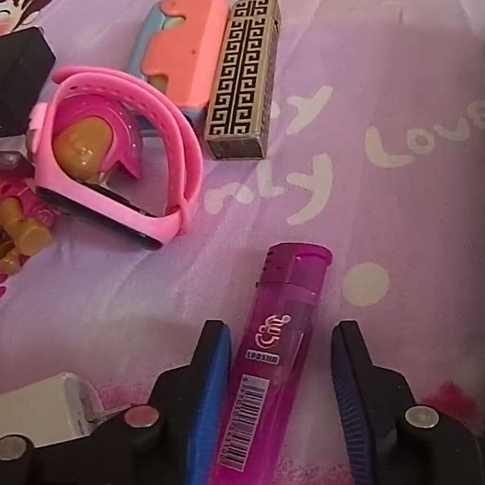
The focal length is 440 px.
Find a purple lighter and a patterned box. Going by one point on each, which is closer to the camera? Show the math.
Purple lighter: at (273, 377), depth ≈ 11.1 cm
Patterned box: at (245, 78), depth ≈ 16.1 cm
Depths: 11.1 < 16.1
Answer: purple lighter
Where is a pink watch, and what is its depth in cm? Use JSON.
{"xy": [115, 210], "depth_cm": 12.6}
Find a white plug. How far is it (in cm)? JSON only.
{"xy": [26, 419], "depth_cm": 10.0}
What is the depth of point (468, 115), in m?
0.154
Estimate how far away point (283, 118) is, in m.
0.166
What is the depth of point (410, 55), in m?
0.172
